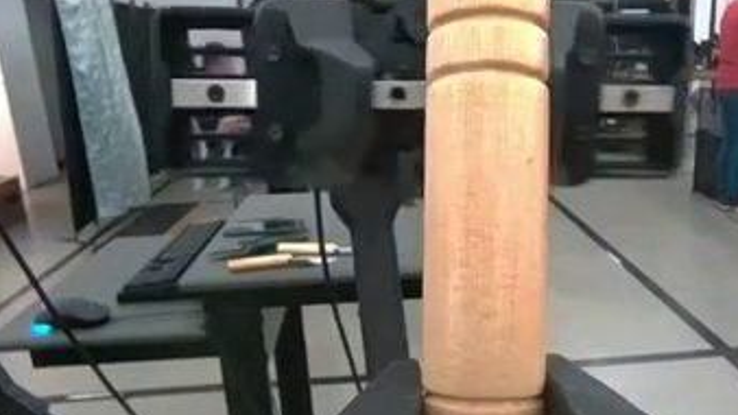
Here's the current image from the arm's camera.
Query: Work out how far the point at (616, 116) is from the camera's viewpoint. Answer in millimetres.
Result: 250 millimetres, roughly.
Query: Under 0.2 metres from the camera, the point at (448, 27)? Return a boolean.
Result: True
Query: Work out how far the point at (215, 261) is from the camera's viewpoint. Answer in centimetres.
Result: The point at (215, 261) sits about 117.8 centimetres away.
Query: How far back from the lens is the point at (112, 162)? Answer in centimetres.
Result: About 548.2 centimetres from the camera.
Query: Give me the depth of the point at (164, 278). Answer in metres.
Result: Roughly 1.273 metres from the viewpoint.
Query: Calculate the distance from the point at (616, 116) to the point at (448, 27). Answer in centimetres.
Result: 17.0 centimetres
